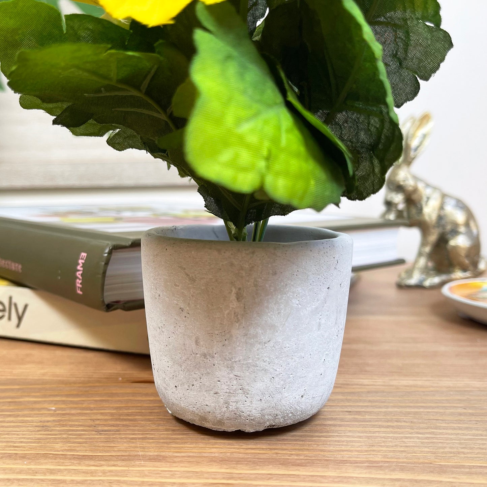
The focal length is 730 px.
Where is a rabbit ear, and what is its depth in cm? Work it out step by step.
Pixel: (418, 137)
Endpoints: (407, 164), (428, 113)
Size in the image = sqrt((428 - 407)**2 + (164 - 113)**2) = 55 px
Actual size ~ 4.8 cm
Depth = focal length * actual size / size in the image = 730 * 4.8 / 55 = 63.7 cm
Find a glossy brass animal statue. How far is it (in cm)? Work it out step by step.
Pixel: (431, 218)
Endpoints: (406, 122), (451, 280)
Size in the image = sqrt((451 - 406)**2 + (280 - 122)**2) = 164 px
Actual size ~ 14.2 cm
Depth = focal length * actual size / size in the image = 730 * 14.2 / 164 = 63.2 cm
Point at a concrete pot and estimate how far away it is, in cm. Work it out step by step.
Pixel: (244, 323)
Endpoints: (152, 364), (349, 276)
Size in the image = sqrt((349 - 152)**2 + (364 - 276)**2) = 216 px
Actual size ~ 8.5 cm
Depth = focal length * actual size / size in the image = 730 * 8.5 / 216 = 28.7 cm
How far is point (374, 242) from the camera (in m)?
0.525
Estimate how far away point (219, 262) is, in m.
0.277
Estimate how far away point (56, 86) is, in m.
0.249
